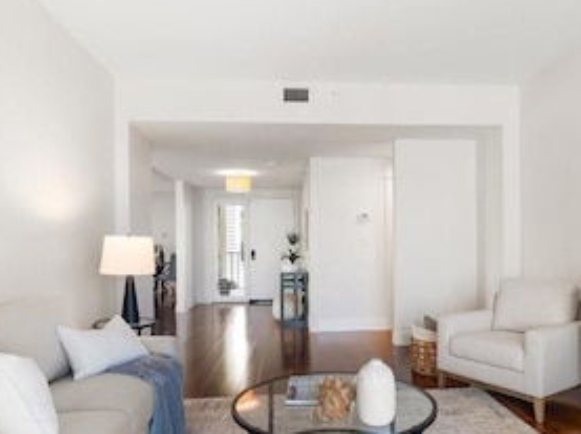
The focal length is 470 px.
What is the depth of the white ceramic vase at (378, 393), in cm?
198.0
